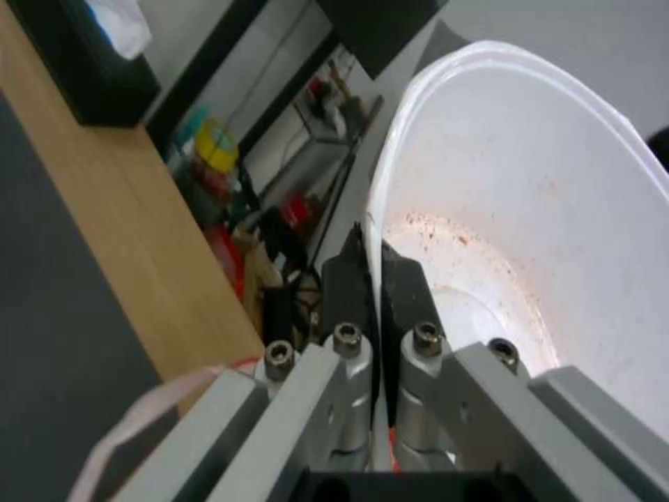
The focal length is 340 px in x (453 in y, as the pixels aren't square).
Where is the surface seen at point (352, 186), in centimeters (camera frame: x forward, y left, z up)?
(274.0, -12.9, 39.6)

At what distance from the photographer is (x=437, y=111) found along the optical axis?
0.17 metres

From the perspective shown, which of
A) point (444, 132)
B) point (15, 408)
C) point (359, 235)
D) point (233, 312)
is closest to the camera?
point (359, 235)

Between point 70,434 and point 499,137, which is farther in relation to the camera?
point 70,434

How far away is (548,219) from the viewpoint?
207 millimetres

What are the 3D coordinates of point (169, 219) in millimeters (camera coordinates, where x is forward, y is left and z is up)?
(643, 319, 47)

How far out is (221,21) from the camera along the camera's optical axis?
77.3cm

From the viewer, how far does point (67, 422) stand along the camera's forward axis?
37.1cm

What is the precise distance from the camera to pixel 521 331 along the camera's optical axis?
21.9 cm

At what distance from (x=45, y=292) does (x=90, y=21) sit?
362 millimetres

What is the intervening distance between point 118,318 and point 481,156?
489 millimetres

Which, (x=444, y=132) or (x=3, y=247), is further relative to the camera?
(x=3, y=247)

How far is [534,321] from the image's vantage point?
0.22m

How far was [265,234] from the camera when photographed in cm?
200.9

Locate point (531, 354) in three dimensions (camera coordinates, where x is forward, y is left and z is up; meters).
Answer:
(0.216, -0.124, -0.049)

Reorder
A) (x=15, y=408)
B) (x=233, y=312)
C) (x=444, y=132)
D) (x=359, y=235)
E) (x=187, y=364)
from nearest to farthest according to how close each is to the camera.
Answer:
(x=359, y=235)
(x=444, y=132)
(x=15, y=408)
(x=187, y=364)
(x=233, y=312)

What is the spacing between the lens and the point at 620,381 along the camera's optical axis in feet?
0.65

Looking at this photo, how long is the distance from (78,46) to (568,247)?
0.69 m

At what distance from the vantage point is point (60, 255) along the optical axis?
44.3 cm

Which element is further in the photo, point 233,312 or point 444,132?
point 233,312

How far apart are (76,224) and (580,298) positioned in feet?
1.95

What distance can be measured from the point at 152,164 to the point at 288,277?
1.58m

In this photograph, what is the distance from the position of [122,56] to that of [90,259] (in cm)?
28.9
